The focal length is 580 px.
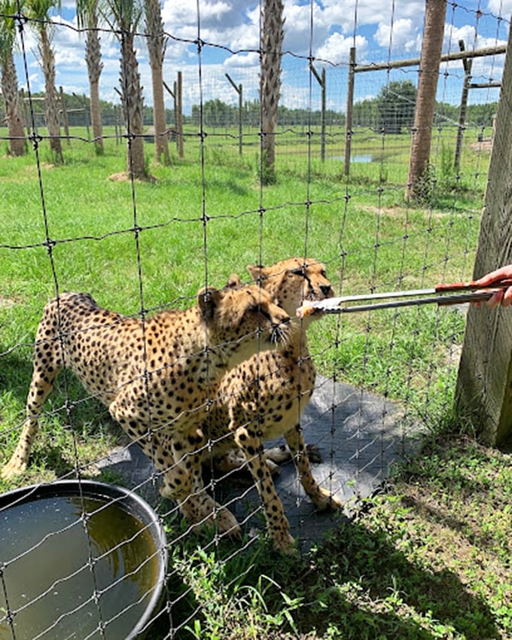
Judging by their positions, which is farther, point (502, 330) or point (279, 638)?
point (502, 330)

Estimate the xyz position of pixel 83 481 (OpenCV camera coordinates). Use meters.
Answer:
(-0.68, 0.64, 2.31)

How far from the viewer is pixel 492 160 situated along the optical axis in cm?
292

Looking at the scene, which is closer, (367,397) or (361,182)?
(367,397)

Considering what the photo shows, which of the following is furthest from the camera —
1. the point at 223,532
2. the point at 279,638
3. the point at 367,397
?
the point at 367,397

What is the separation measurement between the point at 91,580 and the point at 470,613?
142 centimetres

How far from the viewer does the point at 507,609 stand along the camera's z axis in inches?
86.3

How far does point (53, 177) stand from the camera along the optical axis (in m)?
12.5

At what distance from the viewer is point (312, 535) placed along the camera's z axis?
254 cm

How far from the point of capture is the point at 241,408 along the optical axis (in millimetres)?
2473

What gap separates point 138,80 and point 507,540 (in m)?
11.8

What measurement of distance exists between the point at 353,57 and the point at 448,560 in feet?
24.2

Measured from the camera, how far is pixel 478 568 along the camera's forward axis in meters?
2.39

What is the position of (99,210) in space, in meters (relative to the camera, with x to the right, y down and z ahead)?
(-2.30, -1.61, 8.60)

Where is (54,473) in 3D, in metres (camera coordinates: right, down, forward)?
(-1.01, 0.77, 2.92)

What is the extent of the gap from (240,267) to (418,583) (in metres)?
3.85

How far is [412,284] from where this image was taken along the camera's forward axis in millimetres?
5480

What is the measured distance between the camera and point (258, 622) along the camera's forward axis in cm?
211

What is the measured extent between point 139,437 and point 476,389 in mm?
1857

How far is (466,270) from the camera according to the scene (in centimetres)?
608

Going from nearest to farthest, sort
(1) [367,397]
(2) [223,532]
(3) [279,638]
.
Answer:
(3) [279,638] → (2) [223,532] → (1) [367,397]

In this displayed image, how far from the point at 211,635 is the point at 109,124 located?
27150 mm

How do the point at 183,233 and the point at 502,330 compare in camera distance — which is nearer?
the point at 502,330
